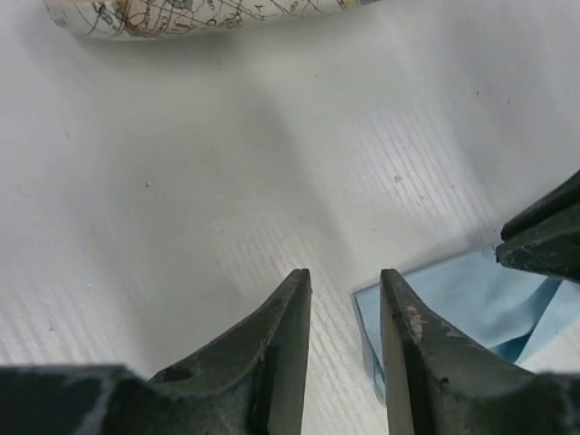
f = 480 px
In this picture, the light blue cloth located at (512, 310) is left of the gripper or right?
right

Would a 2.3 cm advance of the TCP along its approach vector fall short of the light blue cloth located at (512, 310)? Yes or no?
yes

